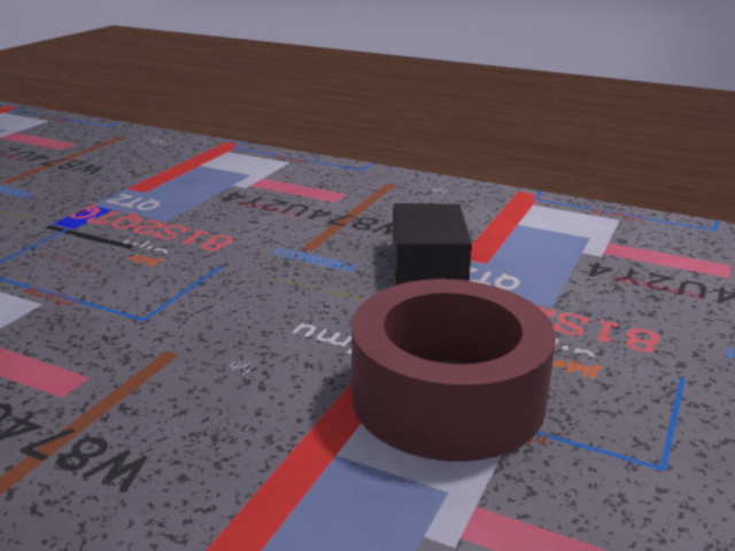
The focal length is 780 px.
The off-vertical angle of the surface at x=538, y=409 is 1°.
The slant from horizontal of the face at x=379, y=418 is 90°.
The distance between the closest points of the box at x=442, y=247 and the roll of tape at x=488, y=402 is 0.077 m.
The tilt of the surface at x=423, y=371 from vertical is 90°.
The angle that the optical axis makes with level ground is 27°.
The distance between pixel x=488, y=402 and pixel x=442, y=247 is 0.187 m.
